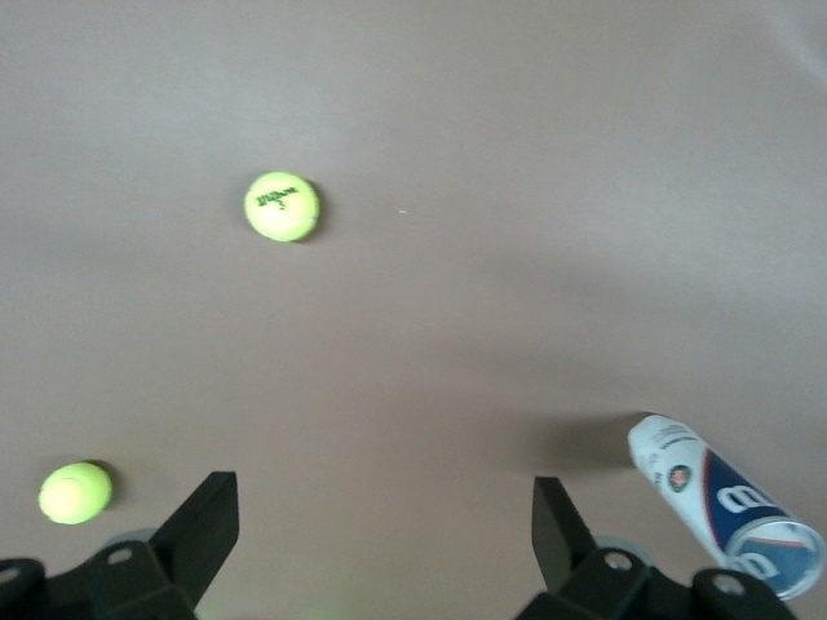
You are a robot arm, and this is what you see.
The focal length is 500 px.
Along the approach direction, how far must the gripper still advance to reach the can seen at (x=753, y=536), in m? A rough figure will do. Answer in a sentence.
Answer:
Only counting the approach direction, the can seen at (x=753, y=536) is forward of the fingertip plane by 0.23 metres.
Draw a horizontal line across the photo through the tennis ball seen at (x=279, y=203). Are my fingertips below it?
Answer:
Yes.
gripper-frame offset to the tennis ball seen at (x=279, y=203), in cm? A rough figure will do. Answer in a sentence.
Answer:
In the gripper frame, the offset from the fingertips to the tennis ball seen at (x=279, y=203) is 12 centimetres to the left, 14 centimetres up and 33 centimetres forward.
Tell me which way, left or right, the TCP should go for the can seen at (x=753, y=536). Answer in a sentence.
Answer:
In this image, the can seen at (x=753, y=536) sits on the gripper's right.
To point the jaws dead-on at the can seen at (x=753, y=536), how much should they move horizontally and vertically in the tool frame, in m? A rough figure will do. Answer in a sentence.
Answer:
To center the can seen at (x=753, y=536) on the tool axis, the gripper moves 0.28 metres to the right and 0.14 metres down.
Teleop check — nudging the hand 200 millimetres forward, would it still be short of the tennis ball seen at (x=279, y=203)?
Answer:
yes
